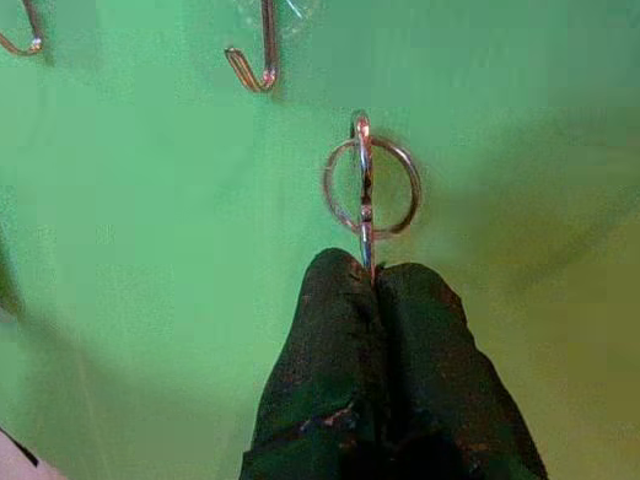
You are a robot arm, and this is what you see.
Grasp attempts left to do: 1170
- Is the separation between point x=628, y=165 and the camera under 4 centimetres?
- No.
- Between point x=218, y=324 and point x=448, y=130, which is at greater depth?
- Point x=218, y=324.
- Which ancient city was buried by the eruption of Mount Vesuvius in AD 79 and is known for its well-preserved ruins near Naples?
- The city was Pompeii.
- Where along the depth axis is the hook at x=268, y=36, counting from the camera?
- 11.4 centimetres.
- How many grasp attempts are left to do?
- There are 1170 grasp attempts left to do.
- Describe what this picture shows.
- Two dark gripper fingers pinch a thin shiny metal piece by a round metal ring, against a green surface with metal hooks near the top.
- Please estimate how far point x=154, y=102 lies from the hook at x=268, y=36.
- 4.6 centimetres.
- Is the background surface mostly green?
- Yes, the background surface is mostly green.
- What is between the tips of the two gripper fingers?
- A thin shiny metal piece
